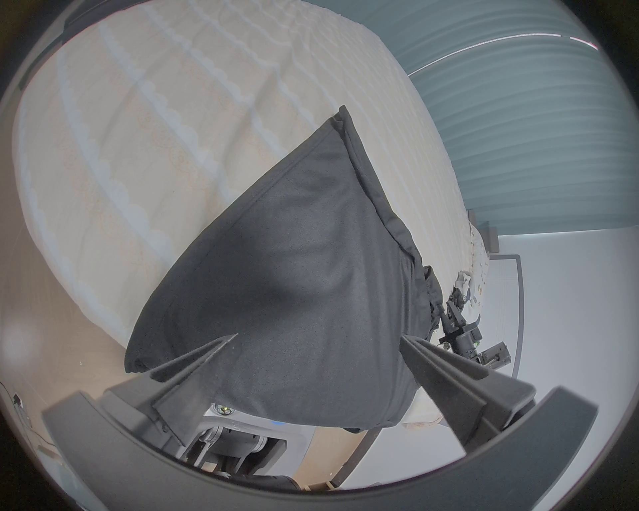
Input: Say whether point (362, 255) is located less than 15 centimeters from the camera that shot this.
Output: no
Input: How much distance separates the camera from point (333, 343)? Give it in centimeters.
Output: about 20.0 centimeters
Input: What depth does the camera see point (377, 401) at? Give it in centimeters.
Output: about 26.8 centimeters
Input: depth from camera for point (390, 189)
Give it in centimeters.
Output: about 30.2 centimeters
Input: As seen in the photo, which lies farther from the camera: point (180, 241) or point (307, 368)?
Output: point (307, 368)
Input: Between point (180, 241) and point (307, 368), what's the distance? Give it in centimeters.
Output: about 18.0 centimeters
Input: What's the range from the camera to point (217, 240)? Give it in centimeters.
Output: about 12.9 centimeters
